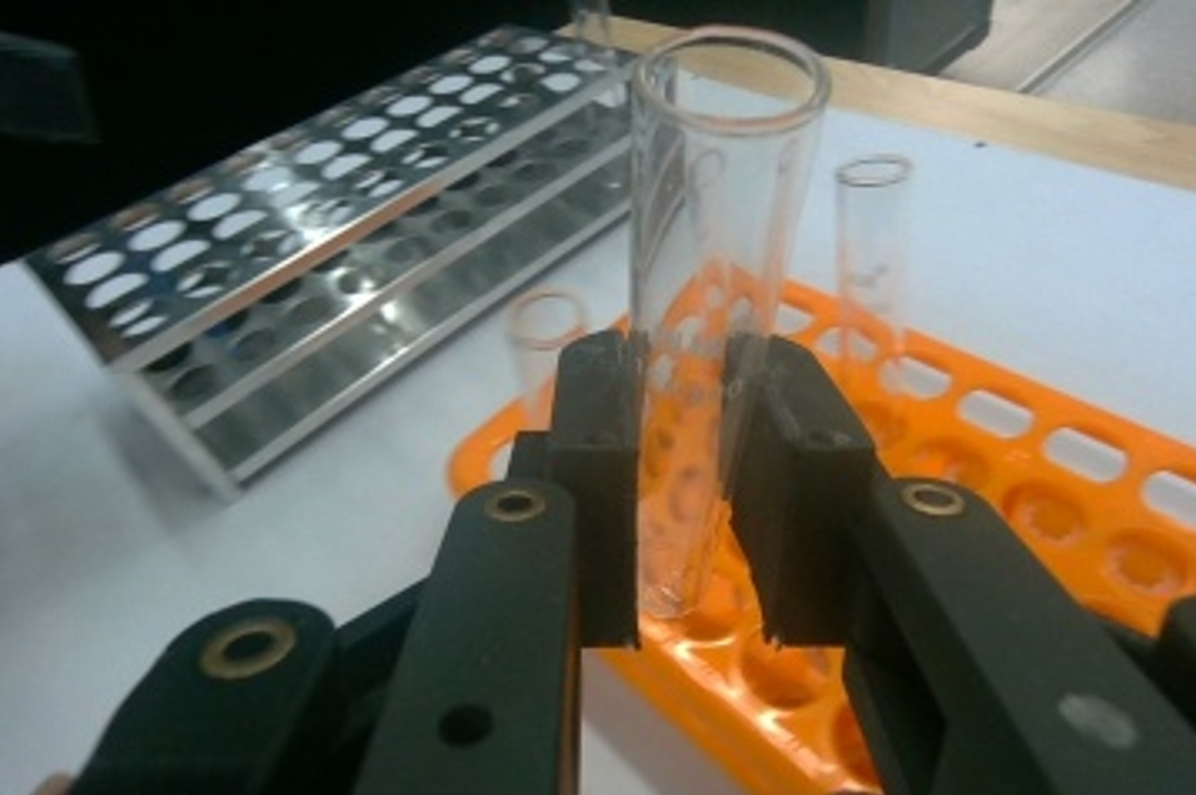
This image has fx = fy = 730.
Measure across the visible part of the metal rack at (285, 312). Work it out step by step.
True size: about 11.6 cm
Opposite edges: (299, 124), (449, 332)
Apparent size = sqrt((449 - 299)^2 + (332 - 124)^2) = 256 px
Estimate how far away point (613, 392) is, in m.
0.09
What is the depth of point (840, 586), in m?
0.09
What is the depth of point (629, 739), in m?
0.19
